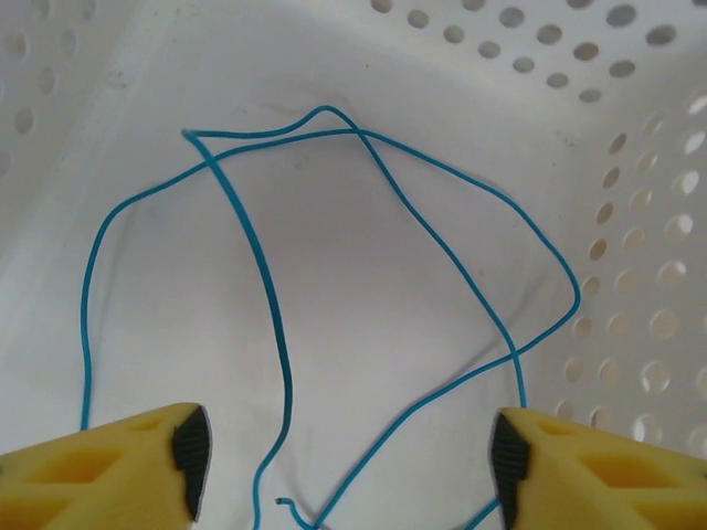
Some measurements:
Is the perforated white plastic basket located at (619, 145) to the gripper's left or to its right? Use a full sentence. Relative to my fingers, the perforated white plastic basket located at (619, 145) is on my right.
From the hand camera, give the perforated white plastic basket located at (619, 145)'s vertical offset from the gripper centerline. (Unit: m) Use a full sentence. Viewed through the wrist-mounted camera, the perforated white plastic basket located at (619, 145) is displaced vertically from the gripper's boresight by 0.042 m up.
